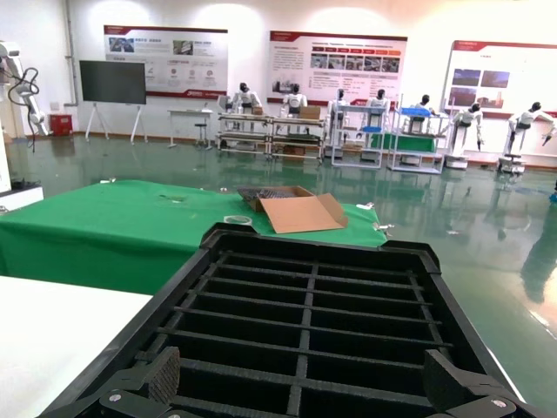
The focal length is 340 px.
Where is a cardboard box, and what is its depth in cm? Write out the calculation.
Pixel: (312, 212)
Opposite edges: (268, 216), (343, 210)
Size in pixels = sqrt((343 - 268)^2 + (216 - 210)^2) = 75 px
True size ≈ 26.4 cm
Depth = focal length * true size / size in pixels = 340 * 26.4 / 75 = 119.7 cm
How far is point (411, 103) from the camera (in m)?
6.395
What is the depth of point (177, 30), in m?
6.668
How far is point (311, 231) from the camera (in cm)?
109.9
